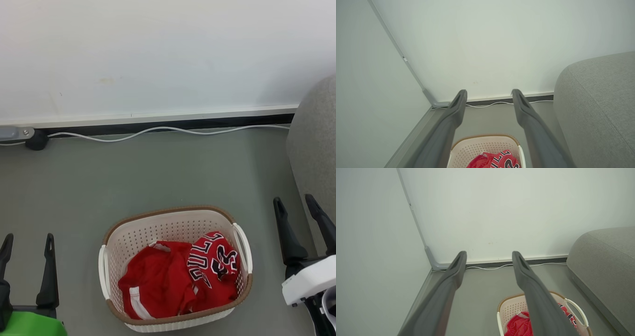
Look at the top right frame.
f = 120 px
1. Need depth of the basket near (476, 147) from the camera. Use a full sentence.
The photo places the basket near (476, 147) at a depth of 19.0 inches.
2. Point (462, 13) and point (559, 99): which is further from the camera? Use a full sentence.
When point (462, 13) and point (559, 99) are compared by camera distance, the farther is point (462, 13).
3. between point (565, 72) and point (471, 134) which is further from camera
Use a full sentence.
In terms of distance to the camera, between point (565, 72) and point (471, 134) the larger belongs to point (471, 134).
4. Report the point-to-point distance between the basket near (476, 147) and point (462, 13). Use a full sentence.
Measured point to point, the basket near (476, 147) and point (462, 13) are 23.3 inches apart.
5. If I'm looking through this camera, how far away is point (526, 31)? Use a full sentence.
The estimated depth of point (526, 31) from the camera is 20.2 inches.
6. what is distance of point (385, 98) to the camera
Use a full sentence.
The z-distance from the camera to point (385, 98) is 22.3 inches.
